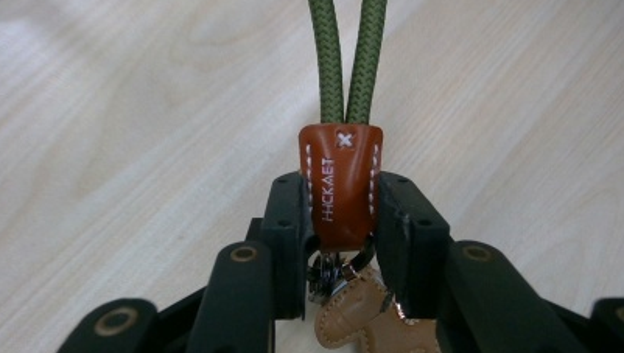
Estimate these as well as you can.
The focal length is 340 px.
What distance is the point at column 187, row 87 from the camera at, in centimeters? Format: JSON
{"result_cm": 15.9}

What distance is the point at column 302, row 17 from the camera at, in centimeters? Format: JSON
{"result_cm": 16.8}

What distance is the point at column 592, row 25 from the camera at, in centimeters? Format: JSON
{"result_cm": 17.1}

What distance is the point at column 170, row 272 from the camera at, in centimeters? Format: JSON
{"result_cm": 14.4}

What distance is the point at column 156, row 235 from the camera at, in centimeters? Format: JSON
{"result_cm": 14.6}

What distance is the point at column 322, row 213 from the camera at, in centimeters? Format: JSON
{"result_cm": 9.3}

